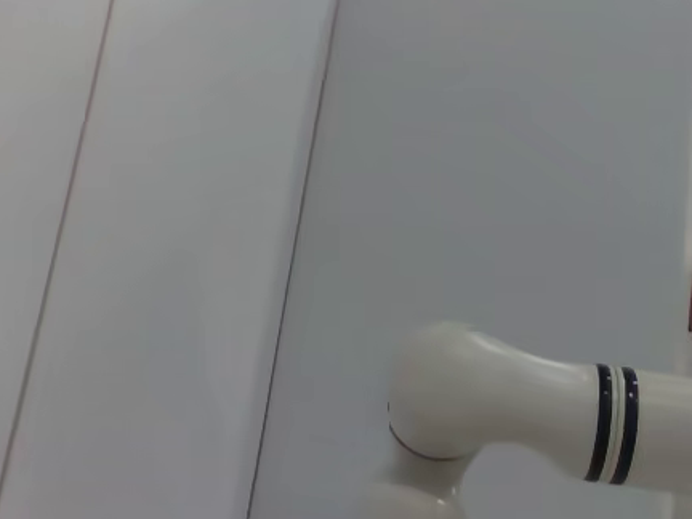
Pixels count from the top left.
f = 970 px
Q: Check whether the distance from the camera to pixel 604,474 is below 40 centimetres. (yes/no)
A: no
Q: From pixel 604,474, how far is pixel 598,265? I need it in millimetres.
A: roughly 389 millimetres
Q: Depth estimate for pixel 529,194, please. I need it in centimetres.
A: Depth: 98.7 centimetres.
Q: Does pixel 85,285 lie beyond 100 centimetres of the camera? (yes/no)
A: no
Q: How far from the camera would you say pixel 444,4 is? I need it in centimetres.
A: About 108.4 centimetres.
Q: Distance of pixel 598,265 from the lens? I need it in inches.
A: 37.2 inches, roughly.
